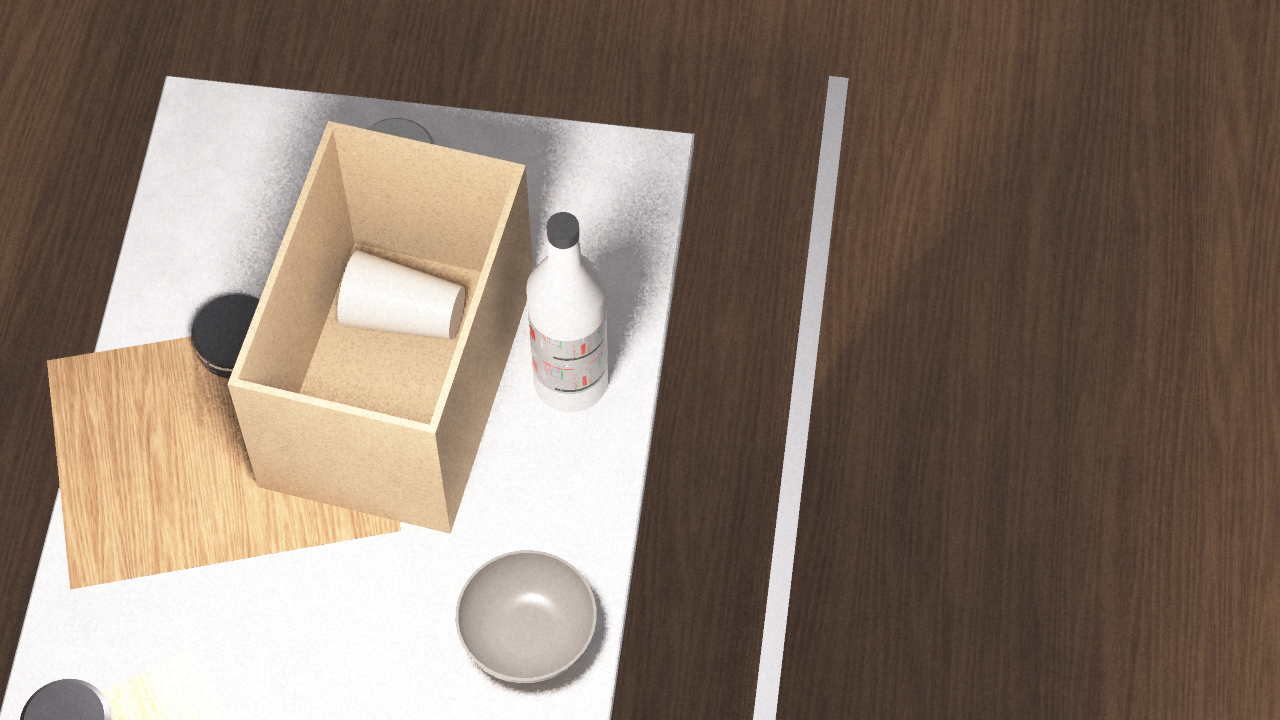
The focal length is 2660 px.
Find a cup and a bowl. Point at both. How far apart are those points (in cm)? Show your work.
Cup: at (398, 299), depth ≈ 266.4 cm
Bowl: at (526, 616), depth ≈ 257.5 cm
Gap in the image plane ≈ 33.6 cm
Depth gap = 266.4 - 257.5 = 8.9 cm
Total distance = √(gap in the image plane² + depth gap²) = √(33.6² + 8.9²) = 34.8 cm
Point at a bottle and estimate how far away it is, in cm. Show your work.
Location: (567, 322)
Opposite edges: (528, 313), (605, 310)
Size in pixels = √((605 - 528)² + (313 - 310)²) = 77 px
Real size ≈ 7.3 cm
Depth = focal length × real size / size in pixels = 2660 × 7.3 / 77 = 252.2 cm
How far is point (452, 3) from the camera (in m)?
3.791
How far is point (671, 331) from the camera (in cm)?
353.7
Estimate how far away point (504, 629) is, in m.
2.568
